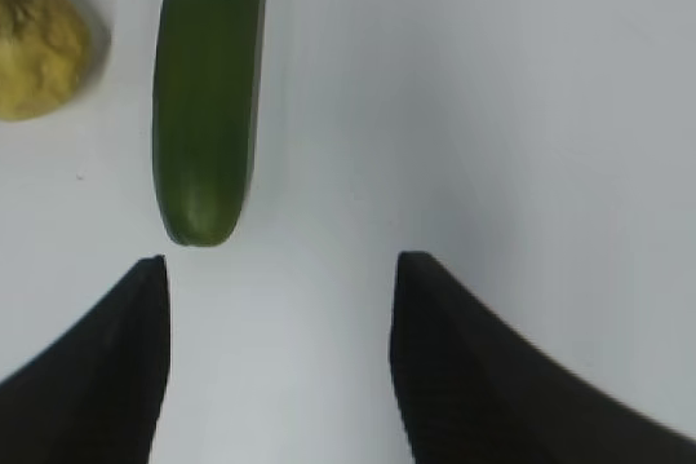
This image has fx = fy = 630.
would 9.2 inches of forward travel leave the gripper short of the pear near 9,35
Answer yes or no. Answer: No
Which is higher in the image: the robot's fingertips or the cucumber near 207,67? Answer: The cucumber near 207,67
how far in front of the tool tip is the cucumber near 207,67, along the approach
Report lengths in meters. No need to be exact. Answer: 0.19 meters
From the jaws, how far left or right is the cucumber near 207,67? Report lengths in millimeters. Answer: Left 30 millimeters
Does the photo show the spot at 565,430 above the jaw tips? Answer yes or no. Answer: No
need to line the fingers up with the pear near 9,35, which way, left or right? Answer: Left
